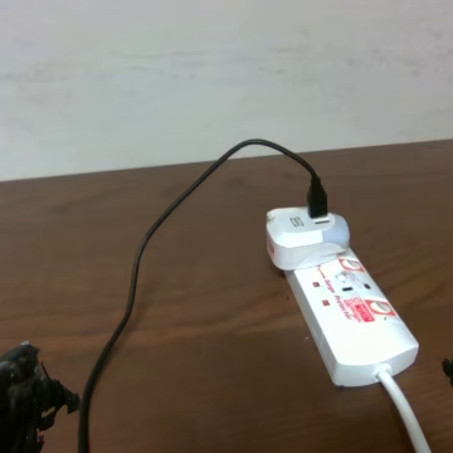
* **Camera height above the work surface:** 24.7 centimeters
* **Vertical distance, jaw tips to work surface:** 16.8 centimeters
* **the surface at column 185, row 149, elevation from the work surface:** 2.3 centimeters
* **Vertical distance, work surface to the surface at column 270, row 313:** 0.0 centimeters
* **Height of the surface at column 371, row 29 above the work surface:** 17.4 centimeters
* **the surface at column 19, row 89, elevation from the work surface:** 12.7 centimeters
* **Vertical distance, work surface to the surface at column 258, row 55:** 15.0 centimeters
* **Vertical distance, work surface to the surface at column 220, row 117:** 6.6 centimeters
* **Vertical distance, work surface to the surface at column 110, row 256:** 0.0 centimeters
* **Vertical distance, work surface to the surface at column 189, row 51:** 15.9 centimeters
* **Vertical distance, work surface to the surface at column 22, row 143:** 5.5 centimeters
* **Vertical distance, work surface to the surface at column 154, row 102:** 9.6 centimeters
